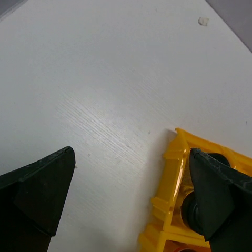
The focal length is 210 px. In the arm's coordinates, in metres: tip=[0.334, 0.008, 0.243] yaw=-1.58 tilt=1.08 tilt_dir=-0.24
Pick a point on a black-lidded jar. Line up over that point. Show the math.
Black-lidded jar: pixel (191, 207)
Spot straight below the gripper: (85, 156)
Offset right in the image ≈ 0.140 m
Offset up in the image ≈ -0.077 m
Image right, in the arm's axes = (cos(yaw), sin(yaw)) = (cos(-1.58), sin(-1.58)) = (-0.009, -1.000)
Image up, in the arm's axes = (-sin(yaw), cos(yaw)) = (1.000, -0.009)
Move = offset right × image right + offset up × image up = 0.140 × (-0.009, -1.000) + (-0.077) × (1.000, -0.009) = (-0.078, -0.139) m
New position = tip + move = (0.334, 0.008) + (-0.078, -0.139) = (0.256, -0.131) m
Distance to move = √((-0.078)² + (-0.139)²) = 0.159 m
Lined up to begin with (within 0.02 m)? 0.159 ≥ 0.02, so no
